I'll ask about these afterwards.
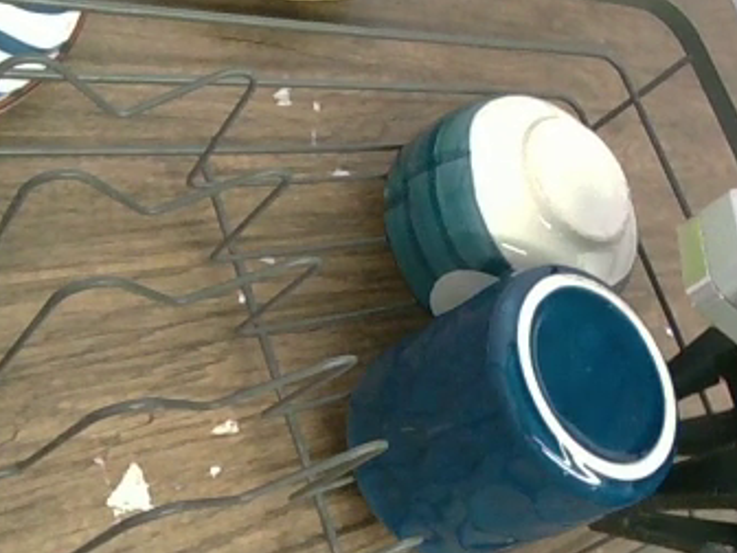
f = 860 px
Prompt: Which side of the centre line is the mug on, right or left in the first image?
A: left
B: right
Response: B

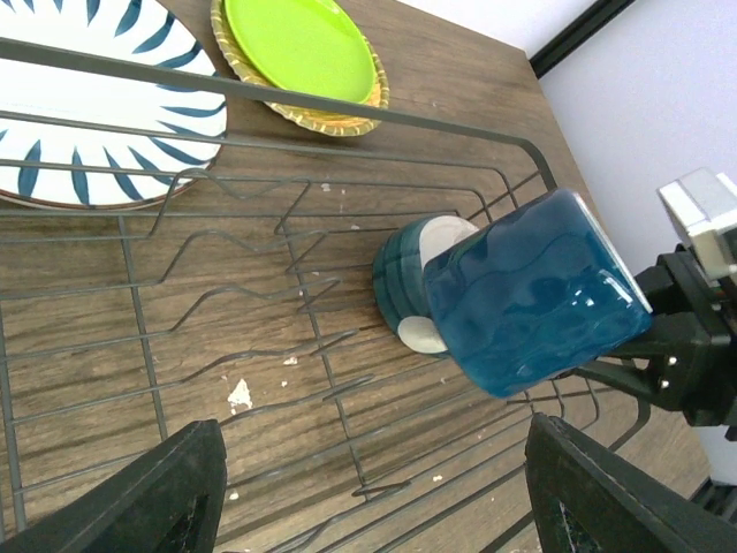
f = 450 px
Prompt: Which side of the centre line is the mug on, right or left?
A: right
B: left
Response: A

